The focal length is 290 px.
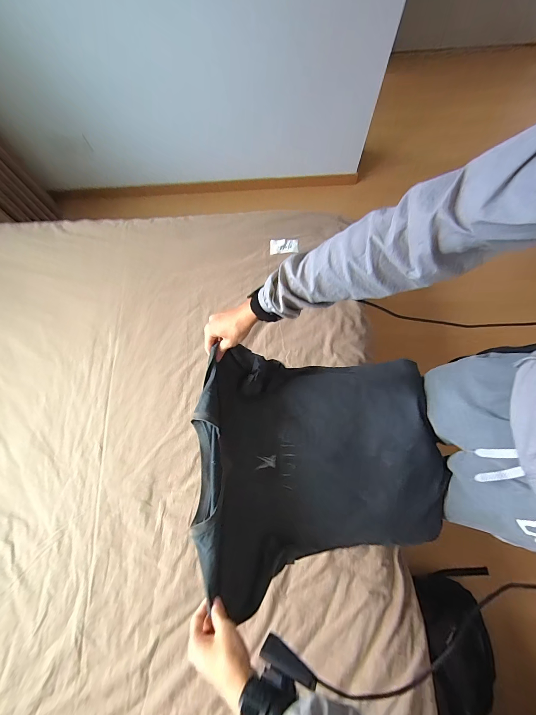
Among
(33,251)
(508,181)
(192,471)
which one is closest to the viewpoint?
(508,181)

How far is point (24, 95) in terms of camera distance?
1307 mm

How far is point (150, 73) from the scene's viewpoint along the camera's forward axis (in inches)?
46.66

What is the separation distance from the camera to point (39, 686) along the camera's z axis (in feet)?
2.22

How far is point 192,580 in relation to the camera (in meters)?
0.71

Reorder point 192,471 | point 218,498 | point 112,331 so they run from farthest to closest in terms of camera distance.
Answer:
point 112,331, point 192,471, point 218,498

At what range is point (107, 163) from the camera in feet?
5.48

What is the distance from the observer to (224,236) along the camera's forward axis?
1034 mm

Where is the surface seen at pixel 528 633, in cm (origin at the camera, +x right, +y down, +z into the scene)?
(95.5, 101.1, 107.3)

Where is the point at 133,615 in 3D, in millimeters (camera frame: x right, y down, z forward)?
(-324, 622, 706)

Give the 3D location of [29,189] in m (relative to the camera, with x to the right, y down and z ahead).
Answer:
(-1.285, -0.902, 1.575)

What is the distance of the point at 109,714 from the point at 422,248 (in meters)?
1.09

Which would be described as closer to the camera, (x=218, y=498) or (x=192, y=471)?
(x=218, y=498)

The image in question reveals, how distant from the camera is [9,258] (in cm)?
103.0

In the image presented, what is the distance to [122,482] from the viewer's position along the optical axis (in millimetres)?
803

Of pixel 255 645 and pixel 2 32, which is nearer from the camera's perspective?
pixel 255 645

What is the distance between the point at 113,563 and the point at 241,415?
1.816 feet

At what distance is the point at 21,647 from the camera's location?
67.6 cm

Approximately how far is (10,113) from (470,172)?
1.99 m

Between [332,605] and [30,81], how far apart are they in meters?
2.21

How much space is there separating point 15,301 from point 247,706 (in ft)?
3.85

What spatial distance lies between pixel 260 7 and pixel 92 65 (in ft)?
2.69

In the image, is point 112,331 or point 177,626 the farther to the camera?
point 112,331
